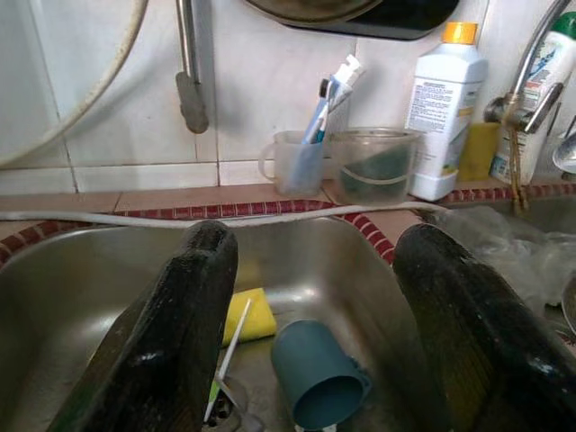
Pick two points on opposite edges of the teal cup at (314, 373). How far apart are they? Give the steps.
Physical size ≈ 7.6 cm
Edge pixels: (286, 398), (342, 350)
Size in pixels = √((342 − 286)² + (398 − 350)²) = 74 px
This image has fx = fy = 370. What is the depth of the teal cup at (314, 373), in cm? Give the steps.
Distance = focal length × physical size / size in pixels = 370 × 7.6 / 74 = 38.0 cm
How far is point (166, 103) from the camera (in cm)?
46.7
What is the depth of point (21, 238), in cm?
39.1
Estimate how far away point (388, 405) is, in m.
0.386
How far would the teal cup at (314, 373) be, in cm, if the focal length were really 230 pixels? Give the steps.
Distance = focal length × physical size / size in pixels = 230 × 7.6 / 74 = 23.6 cm
